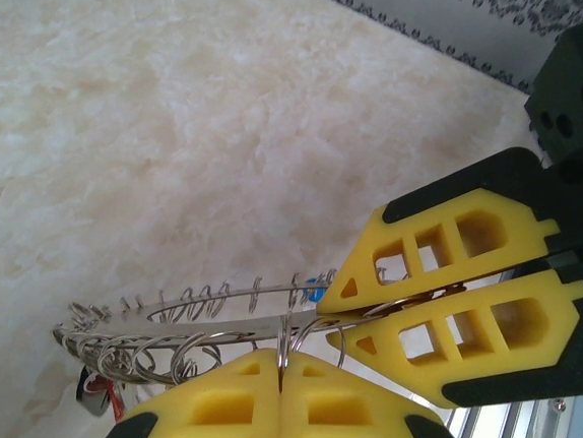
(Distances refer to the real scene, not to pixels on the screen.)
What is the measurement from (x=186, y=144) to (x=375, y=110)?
0.752 ft

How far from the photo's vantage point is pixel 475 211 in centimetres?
10.1

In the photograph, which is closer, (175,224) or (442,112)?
(175,224)

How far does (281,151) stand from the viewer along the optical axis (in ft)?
1.436

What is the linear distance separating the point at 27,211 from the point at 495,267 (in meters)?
0.397

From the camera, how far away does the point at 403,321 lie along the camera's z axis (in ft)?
0.345

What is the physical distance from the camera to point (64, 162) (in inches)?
15.49

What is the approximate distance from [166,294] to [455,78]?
457 mm

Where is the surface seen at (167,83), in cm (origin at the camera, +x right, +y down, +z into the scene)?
(-14.6, -15.9, 46.6)

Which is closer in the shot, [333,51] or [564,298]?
[564,298]

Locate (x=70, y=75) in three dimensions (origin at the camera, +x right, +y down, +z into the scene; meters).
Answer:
(-0.255, -0.165, 0.451)

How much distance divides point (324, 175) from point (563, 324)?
13.84 inches

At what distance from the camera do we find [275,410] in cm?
6.5

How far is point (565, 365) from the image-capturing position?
86mm

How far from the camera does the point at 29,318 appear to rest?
316mm

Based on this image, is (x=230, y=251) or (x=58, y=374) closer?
(x=58, y=374)

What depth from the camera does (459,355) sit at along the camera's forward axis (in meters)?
0.097
